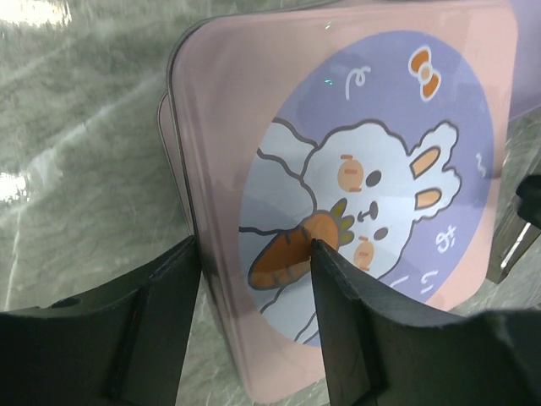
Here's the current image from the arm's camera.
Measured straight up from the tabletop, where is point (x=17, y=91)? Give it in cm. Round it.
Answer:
roughly 0 cm
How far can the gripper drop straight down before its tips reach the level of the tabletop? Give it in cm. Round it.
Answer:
roughly 5 cm
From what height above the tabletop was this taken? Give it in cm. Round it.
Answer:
roughly 17 cm
